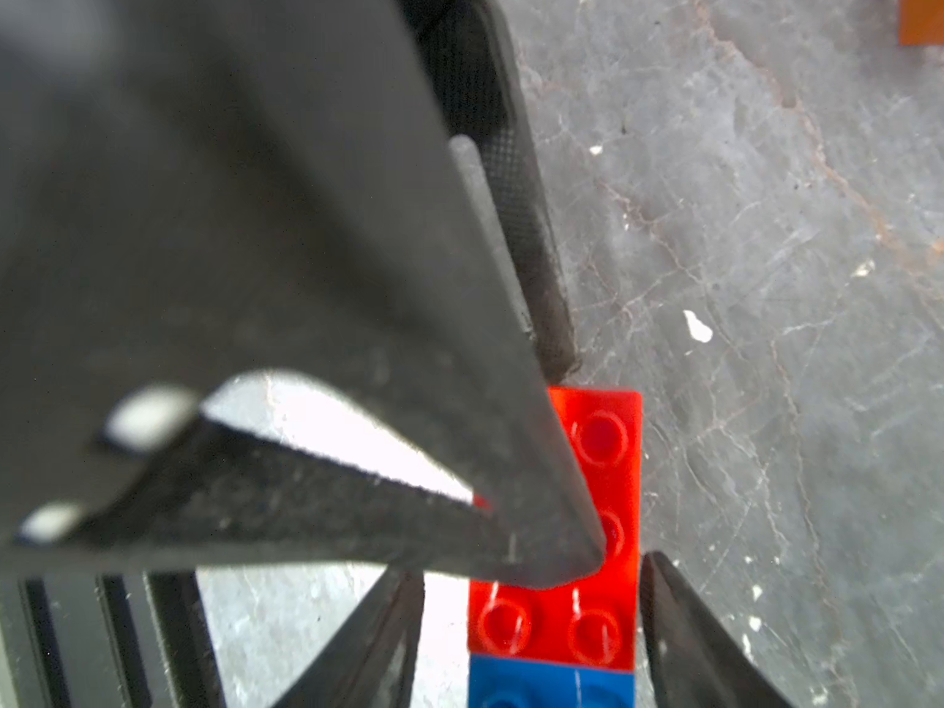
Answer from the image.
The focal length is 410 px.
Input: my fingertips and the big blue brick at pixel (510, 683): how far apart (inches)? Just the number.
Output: 0.8
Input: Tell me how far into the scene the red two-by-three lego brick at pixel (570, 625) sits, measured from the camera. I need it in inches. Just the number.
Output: 3.0
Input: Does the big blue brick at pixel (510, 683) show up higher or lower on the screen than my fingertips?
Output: lower
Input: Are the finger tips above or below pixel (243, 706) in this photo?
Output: above
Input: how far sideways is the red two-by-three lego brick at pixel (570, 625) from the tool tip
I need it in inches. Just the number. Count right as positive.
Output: +0.3
